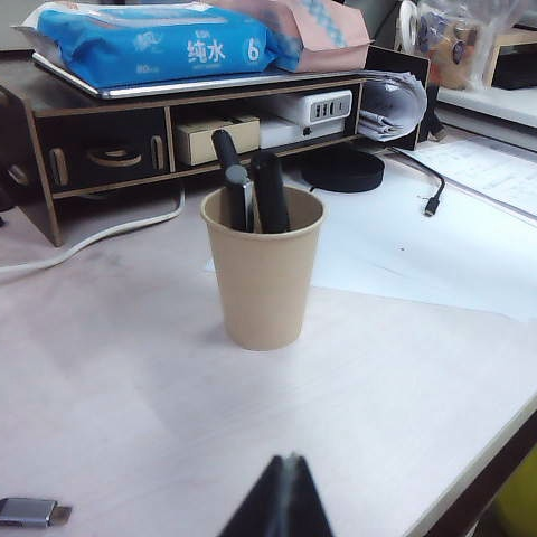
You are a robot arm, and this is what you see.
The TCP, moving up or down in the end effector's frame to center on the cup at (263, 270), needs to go 6.4 cm down.
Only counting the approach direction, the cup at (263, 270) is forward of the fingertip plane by 19.4 cm.
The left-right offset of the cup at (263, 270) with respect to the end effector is 3.8 cm left.
